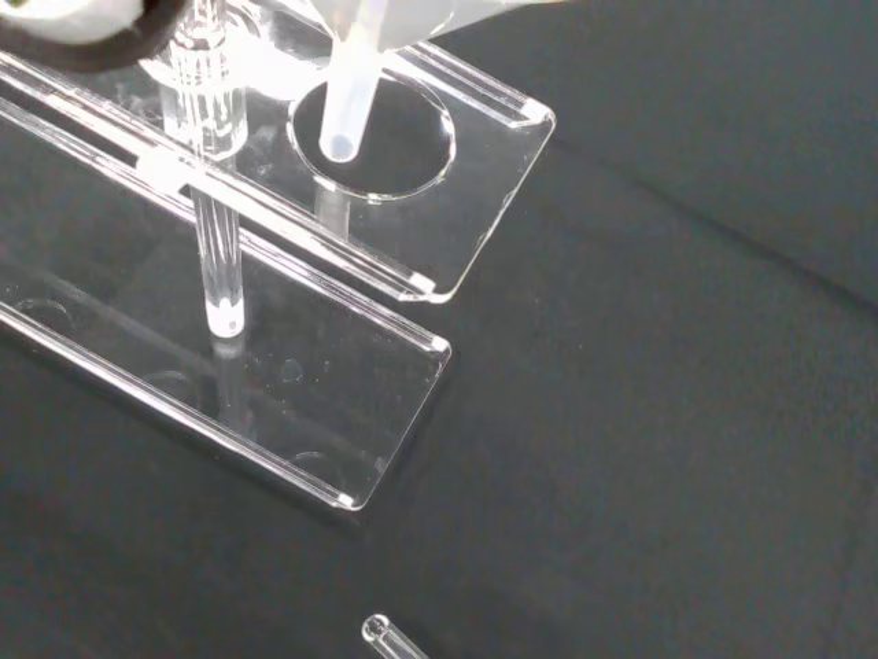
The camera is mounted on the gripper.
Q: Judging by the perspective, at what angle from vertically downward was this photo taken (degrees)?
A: 28°.
